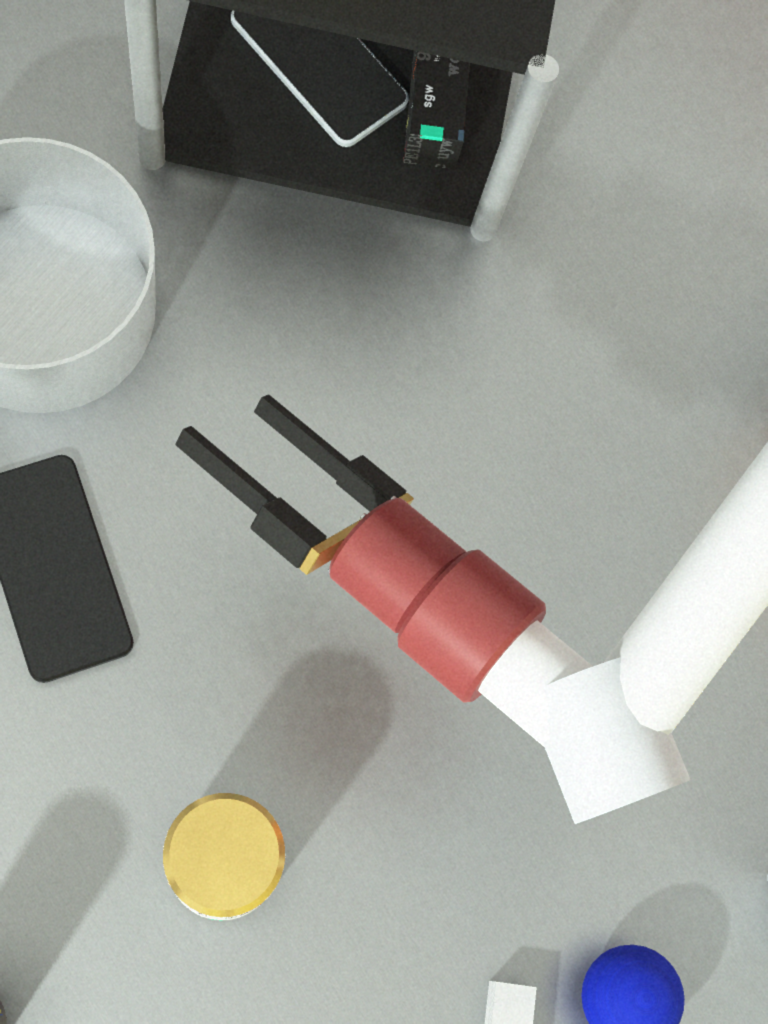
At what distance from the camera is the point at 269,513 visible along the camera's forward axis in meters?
0.851

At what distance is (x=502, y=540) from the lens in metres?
1.128

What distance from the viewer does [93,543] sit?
42.80 inches

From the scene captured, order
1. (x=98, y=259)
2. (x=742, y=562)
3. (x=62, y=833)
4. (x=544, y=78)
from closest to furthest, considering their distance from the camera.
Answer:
(x=742, y=562)
(x=544, y=78)
(x=62, y=833)
(x=98, y=259)

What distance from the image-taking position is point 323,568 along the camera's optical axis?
1.108 m

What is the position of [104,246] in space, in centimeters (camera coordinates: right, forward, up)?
(-20.7, 115.2, 19.7)

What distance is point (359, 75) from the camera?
1195mm

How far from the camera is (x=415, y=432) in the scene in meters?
1.143

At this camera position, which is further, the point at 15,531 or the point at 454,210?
the point at 454,210

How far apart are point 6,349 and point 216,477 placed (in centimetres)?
32.0

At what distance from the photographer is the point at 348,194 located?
1178 millimetres

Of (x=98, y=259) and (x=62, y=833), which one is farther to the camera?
(x=98, y=259)

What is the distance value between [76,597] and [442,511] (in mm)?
267

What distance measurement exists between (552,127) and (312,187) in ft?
0.656

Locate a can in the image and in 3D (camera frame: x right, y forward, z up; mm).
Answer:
(223, 856), at (-97, 940, -208)

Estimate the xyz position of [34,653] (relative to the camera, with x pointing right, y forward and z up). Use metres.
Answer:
(-0.239, 1.062, -0.097)

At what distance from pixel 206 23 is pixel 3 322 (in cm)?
28.7

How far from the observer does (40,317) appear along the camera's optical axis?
3.714ft
